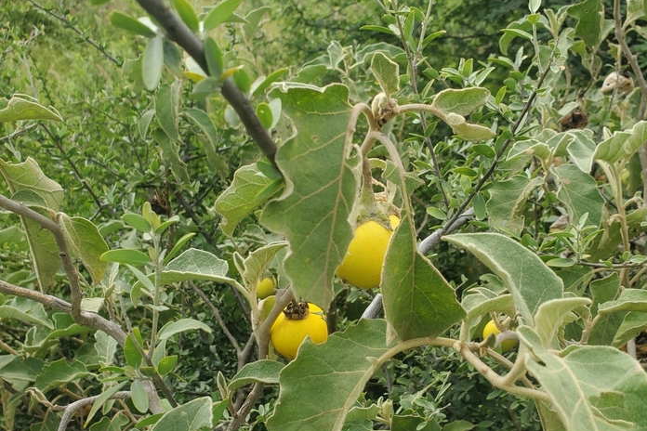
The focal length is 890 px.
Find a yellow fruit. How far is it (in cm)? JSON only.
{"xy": [366, 254], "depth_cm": 38.6}
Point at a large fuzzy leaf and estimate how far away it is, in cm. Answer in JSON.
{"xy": [319, 413], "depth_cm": 33.4}
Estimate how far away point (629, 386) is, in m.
0.287
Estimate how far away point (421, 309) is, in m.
0.337
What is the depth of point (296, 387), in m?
0.333
